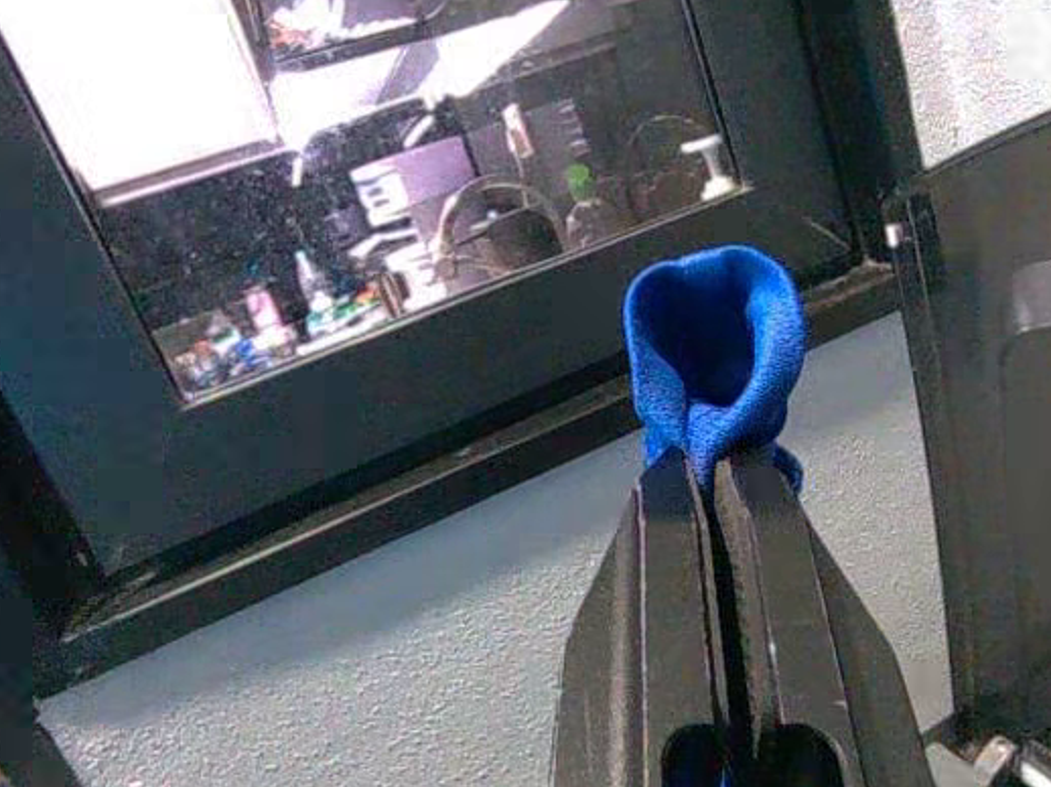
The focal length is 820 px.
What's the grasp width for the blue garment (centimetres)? 2.4
